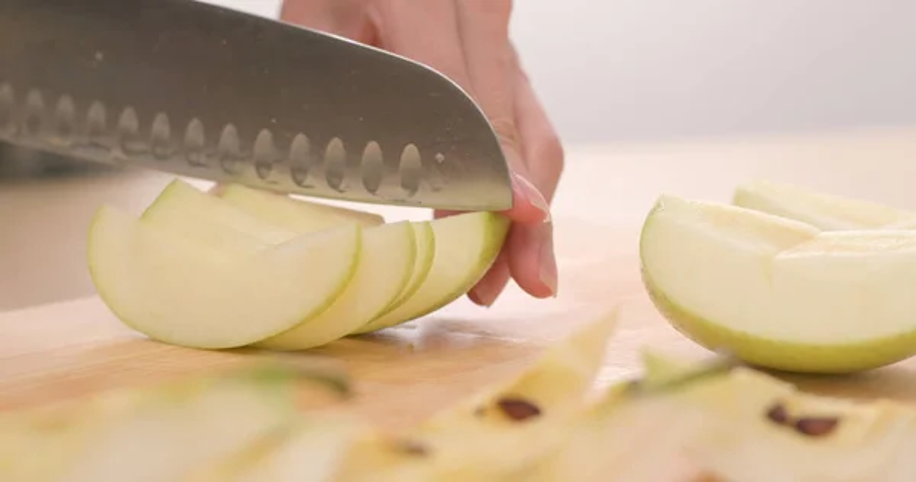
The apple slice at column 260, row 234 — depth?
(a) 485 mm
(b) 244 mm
a
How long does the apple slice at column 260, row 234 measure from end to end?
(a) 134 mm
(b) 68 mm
b
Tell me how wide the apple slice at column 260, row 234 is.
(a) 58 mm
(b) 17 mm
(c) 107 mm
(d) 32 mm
d
